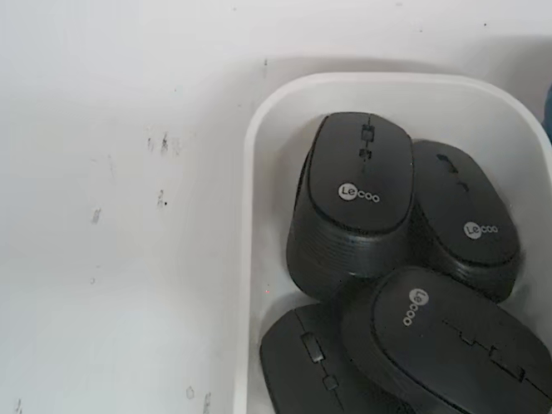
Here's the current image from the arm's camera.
Find the true width of the black mouse near [356, 183]. Measure in metres. Just the number.
0.058
In the real world, how long is the black mouse near [356, 183]? Measure in metres. Just the number.
0.092
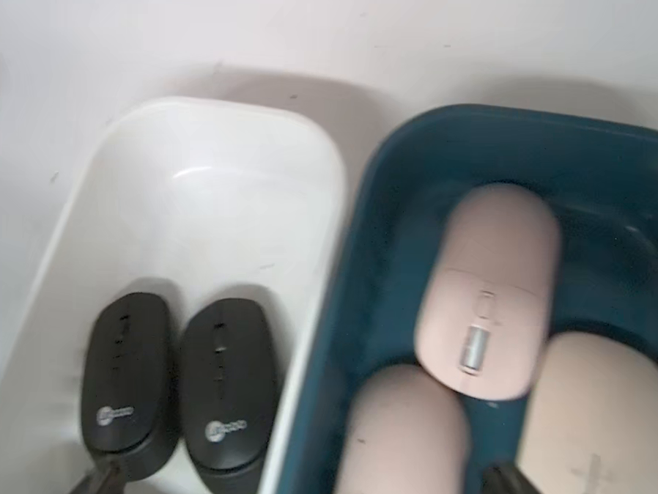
In the real world, how long is the pink mouse near [485, 311]? Measure in metres. Just the number.
0.104
